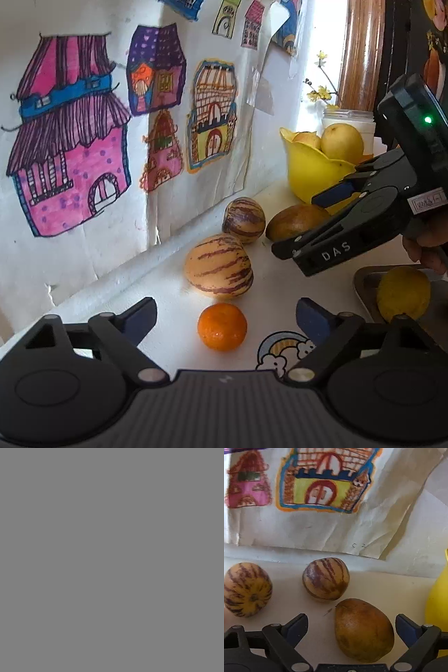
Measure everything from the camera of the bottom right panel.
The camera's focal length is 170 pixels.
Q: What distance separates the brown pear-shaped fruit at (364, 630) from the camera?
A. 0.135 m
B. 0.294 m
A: A.
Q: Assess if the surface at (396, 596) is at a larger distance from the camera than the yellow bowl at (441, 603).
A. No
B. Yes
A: B.
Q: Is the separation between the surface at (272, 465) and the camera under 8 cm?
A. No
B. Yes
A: A.
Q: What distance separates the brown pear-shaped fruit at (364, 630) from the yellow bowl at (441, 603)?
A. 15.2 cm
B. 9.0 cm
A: B.
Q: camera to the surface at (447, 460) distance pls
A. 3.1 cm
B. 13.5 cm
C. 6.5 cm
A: B.
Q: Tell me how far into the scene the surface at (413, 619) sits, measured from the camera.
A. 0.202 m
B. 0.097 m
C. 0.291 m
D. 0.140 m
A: A.
